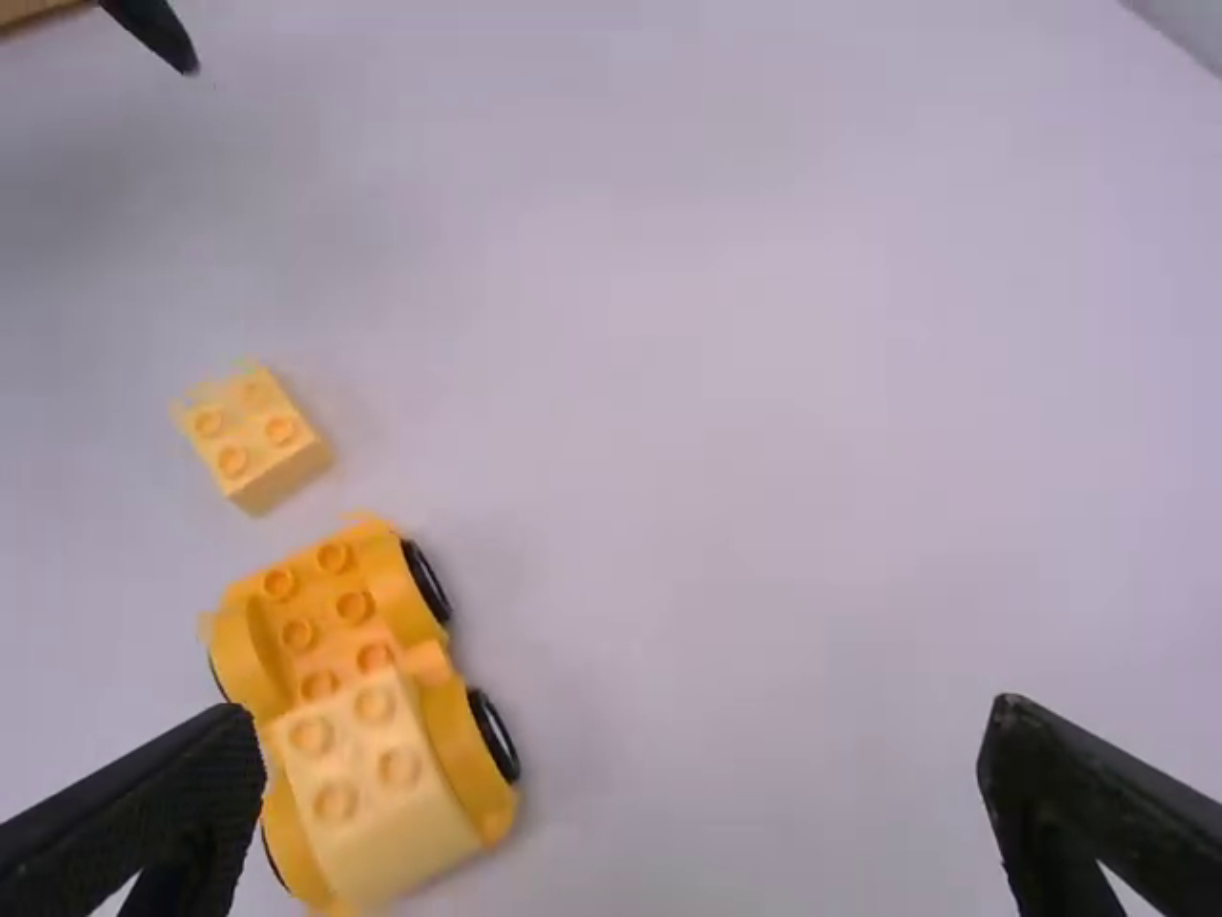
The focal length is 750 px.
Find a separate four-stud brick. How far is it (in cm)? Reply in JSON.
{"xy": [252, 436], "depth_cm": 23.0}
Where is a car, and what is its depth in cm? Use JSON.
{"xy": [316, 631], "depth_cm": 20.3}
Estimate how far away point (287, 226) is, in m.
0.289
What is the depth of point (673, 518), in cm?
23.8
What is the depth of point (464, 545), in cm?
23.6
